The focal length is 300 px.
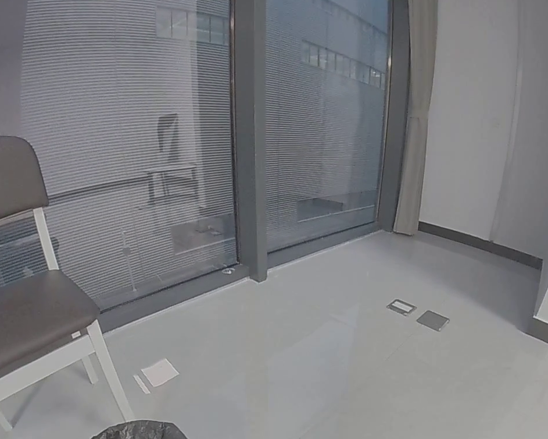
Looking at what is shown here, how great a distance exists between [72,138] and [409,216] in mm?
2357

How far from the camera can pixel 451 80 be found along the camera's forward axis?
2.22 metres

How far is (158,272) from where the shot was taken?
1.36 metres

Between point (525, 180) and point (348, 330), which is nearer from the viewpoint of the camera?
point (348, 330)

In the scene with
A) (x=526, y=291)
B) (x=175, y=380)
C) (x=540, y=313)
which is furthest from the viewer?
(x=526, y=291)

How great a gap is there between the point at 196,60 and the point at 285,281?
116.7 centimetres

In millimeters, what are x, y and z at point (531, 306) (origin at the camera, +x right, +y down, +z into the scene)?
(1476, 394, 1337)

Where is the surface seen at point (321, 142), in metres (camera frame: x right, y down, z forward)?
(0.295, -0.499, 1.965)

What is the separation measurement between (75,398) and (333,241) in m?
1.81

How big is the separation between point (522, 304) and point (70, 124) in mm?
2348

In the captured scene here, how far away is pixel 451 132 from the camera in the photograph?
2.30 m

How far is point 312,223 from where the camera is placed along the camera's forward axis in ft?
6.73

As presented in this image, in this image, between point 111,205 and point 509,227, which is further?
point 509,227

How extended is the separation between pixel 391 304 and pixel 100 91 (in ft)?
5.12

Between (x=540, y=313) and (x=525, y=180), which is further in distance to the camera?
(x=525, y=180)

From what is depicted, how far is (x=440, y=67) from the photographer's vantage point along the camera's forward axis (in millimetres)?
2251

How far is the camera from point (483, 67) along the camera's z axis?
79.96 inches

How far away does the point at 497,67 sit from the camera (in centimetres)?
196.1

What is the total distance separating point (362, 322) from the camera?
1.20 meters

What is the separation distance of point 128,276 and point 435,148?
2.45 meters

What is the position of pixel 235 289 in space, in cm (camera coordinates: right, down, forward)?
(-19.9, 34.9, 151.6)

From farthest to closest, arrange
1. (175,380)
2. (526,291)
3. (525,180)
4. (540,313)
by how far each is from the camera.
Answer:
(525,180) → (526,291) → (540,313) → (175,380)

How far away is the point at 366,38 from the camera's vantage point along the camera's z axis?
211.9 cm
